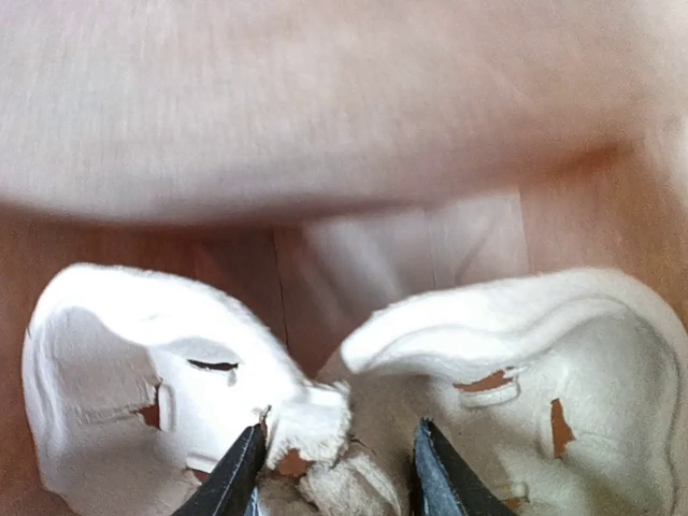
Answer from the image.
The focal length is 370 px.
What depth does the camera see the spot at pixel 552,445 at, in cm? ~10.6 centimeters
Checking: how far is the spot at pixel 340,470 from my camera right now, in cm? ~7.3 centimeters
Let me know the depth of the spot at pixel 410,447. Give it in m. ~0.090 meters
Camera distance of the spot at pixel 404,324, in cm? ~8.1 centimeters
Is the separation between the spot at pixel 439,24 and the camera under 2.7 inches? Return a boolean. false
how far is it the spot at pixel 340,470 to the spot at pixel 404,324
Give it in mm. ~36 millimeters
